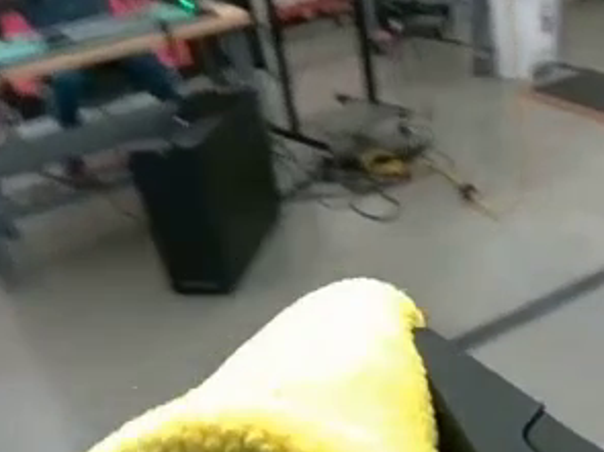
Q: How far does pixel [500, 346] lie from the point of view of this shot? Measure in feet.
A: 6.0 feet
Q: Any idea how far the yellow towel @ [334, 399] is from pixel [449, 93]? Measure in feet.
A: 12.9 feet
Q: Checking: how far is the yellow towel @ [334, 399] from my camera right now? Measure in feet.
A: 0.2 feet
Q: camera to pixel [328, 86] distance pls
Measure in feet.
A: 13.2 feet
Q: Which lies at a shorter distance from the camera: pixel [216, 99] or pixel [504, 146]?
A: pixel [216, 99]
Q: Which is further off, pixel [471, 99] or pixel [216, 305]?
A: pixel [471, 99]
